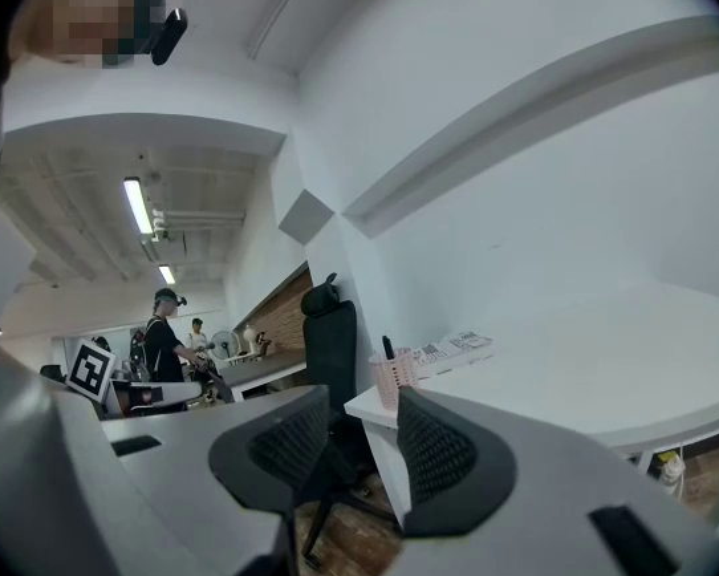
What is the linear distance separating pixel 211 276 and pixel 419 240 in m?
6.003

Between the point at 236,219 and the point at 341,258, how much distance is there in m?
2.834

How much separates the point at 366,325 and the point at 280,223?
839 millimetres

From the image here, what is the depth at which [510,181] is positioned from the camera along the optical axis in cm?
57.6

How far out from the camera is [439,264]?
0.835m

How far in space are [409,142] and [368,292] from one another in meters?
0.695

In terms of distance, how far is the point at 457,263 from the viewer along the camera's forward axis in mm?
777

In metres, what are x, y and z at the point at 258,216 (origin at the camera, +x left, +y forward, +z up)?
(1.271, 2.292, 0.889)

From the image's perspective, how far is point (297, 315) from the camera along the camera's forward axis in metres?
1.967

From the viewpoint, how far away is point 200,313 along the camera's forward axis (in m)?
4.656

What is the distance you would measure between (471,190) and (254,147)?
1.342 metres

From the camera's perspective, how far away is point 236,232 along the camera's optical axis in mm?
3310

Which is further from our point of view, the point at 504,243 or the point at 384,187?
the point at 384,187

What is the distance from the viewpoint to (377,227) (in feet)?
3.519

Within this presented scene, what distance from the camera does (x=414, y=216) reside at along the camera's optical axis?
89.8 cm

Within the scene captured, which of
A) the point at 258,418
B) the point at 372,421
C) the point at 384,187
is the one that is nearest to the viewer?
the point at 258,418

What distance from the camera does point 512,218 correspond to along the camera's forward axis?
0.594 meters

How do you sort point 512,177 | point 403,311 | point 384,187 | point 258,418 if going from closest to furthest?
point 258,418 < point 512,177 < point 384,187 < point 403,311

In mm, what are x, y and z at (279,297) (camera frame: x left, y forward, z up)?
(948, 2278, -117)

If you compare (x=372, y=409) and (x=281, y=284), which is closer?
(x=372, y=409)

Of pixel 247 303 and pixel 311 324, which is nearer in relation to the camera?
pixel 311 324

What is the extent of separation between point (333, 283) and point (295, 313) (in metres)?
1.084

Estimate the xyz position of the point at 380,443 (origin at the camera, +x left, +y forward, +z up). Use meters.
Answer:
(-0.046, 0.389, -0.358)
